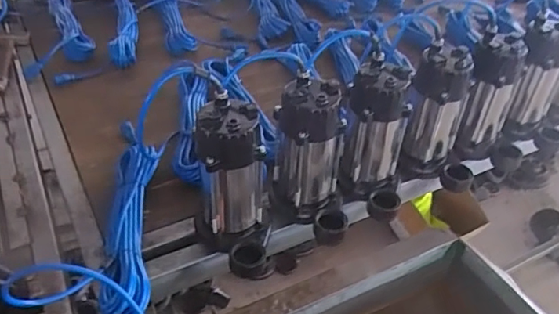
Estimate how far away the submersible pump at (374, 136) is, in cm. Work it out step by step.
Edges: (384, 56), (367, 209)
Actual span: about 25.3 cm
Span in the image = sqrt((384 - 367)^2 + (209 - 56)^2) = 154 px
Focal length: about 510 px
Depth = focal length * actual span / span in the image = 510 * 25.3 / 154 = 83.8 cm
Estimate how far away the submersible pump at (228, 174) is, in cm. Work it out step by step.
Edges: (226, 92), (236, 274)
Actual span: about 26.7 cm
Span in the image = sqrt((236 - 226)^2 + (274 - 92)^2) = 182 px
Depth = focal length * actual span / span in the image = 510 * 26.7 / 182 = 74.8 cm
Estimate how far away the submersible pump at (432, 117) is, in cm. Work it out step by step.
Edges: (453, 45), (414, 178)
Actual span: about 24.9 cm
Span in the image = sqrt((453 - 414)^2 + (178 - 45)^2) = 139 px
Depth = focal length * actual span / span in the image = 510 * 24.9 / 139 = 91.4 cm
